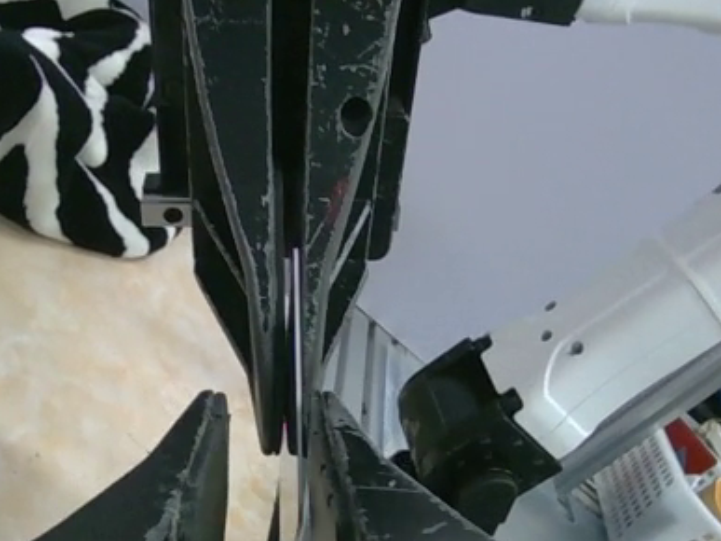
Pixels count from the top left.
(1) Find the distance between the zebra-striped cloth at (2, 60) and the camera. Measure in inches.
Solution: Approximately 16.9 inches.
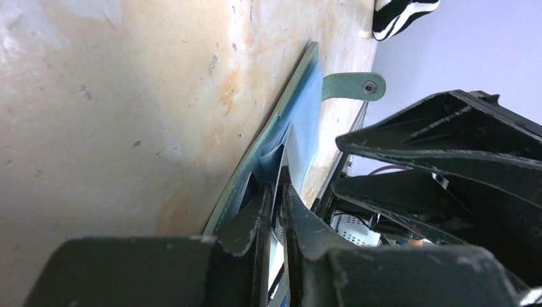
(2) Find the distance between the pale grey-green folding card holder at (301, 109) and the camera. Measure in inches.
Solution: Approximately 6.0 inches.
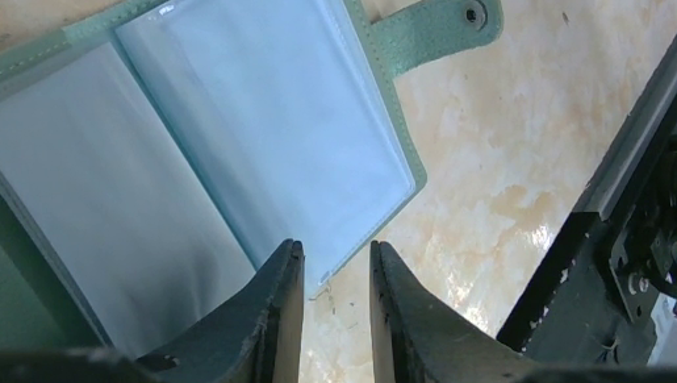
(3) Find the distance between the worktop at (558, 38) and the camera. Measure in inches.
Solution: Approximately 11.5 inches.
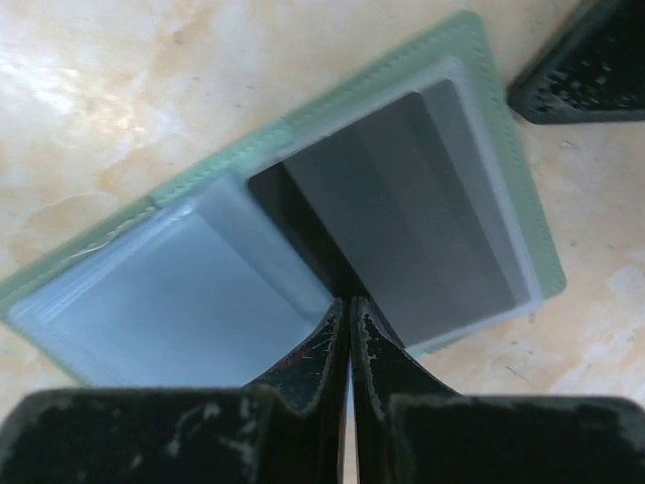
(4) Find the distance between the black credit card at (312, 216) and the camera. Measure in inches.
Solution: Approximately 5.3 inches.
